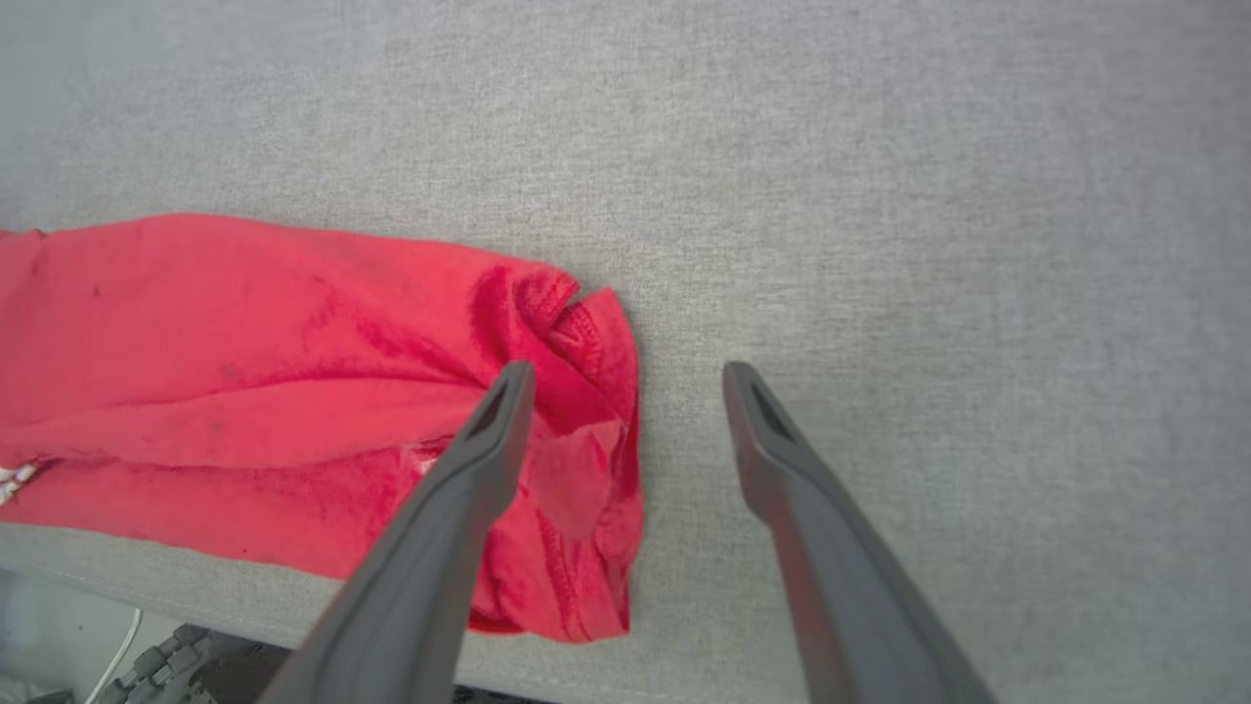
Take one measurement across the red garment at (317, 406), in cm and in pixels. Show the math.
True span ≈ 12.4 cm
Endpoints: (297, 568), (339, 232)
Span in the image = √((339 - 297)² + (568 - 232)²) = 339 px
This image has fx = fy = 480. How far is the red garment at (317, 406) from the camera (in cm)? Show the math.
Distance = focal length · true span / span in the image = 480 · 12.4 / 339 = 17.6 cm
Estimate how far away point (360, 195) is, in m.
0.185
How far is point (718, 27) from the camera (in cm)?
16.8
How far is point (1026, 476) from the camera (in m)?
0.133
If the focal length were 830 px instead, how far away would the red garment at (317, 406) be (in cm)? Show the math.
Distance = focal length · true span / span in the image = 830 · 12.4 / 339 = 30.4 cm
